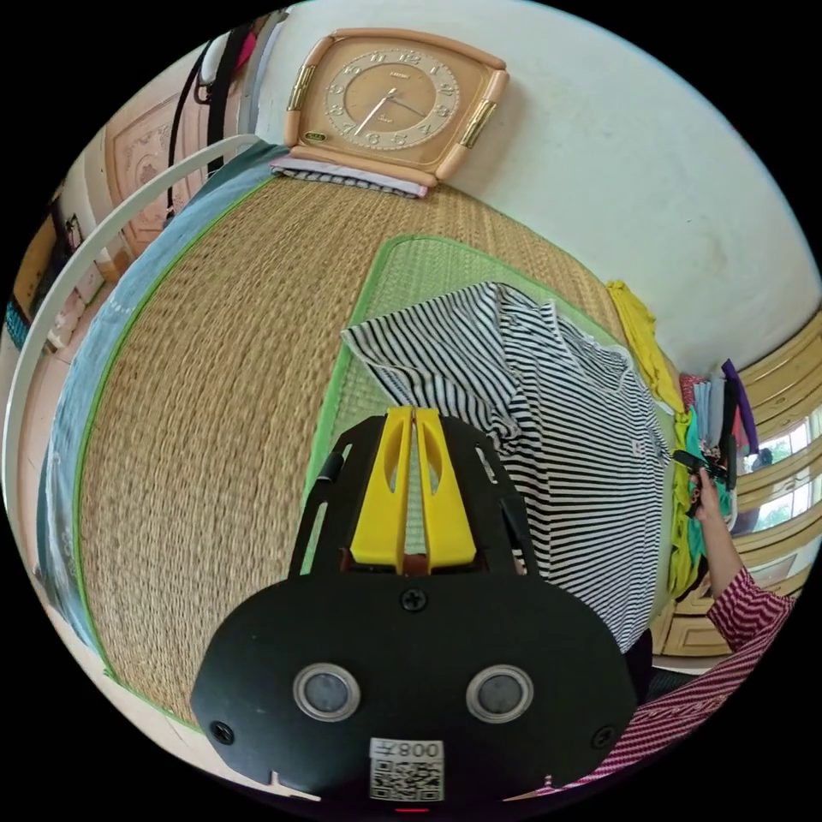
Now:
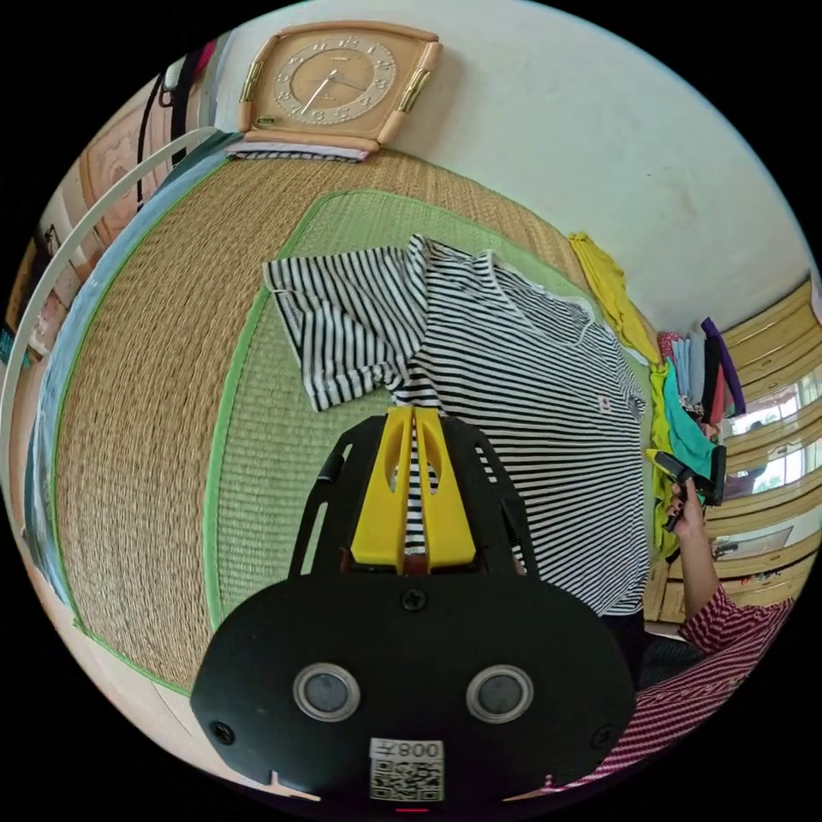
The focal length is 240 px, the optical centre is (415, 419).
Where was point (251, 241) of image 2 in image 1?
[316, 289]
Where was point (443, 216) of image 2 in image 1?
[506, 271]
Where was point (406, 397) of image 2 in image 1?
hidden
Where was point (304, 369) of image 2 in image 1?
hidden
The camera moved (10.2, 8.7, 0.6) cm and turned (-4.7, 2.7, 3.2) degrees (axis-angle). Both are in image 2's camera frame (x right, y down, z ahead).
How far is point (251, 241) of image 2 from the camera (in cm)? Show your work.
In image 1: (316, 289)
Lens distortion: too large to triangulate
Depth by eye ~ 26.8 cm
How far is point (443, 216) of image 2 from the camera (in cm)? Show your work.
In image 1: (506, 271)
Lens distortion: too large to triangulate
Depth by eye ~ 43.2 cm
